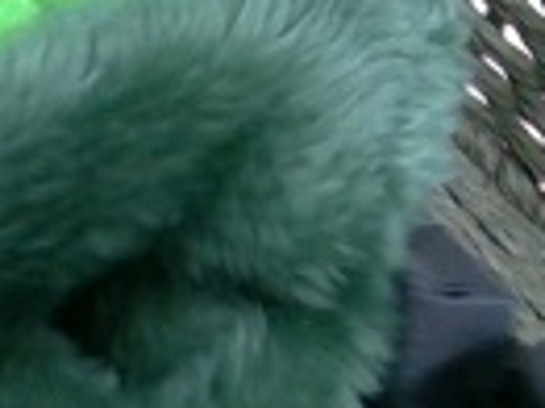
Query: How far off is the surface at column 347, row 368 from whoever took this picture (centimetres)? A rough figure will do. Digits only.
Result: 8
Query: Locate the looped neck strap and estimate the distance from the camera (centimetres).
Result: not in view
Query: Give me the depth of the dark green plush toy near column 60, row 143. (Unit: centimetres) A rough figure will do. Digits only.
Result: 7
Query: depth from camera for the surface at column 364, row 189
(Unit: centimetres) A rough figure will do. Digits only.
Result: 8
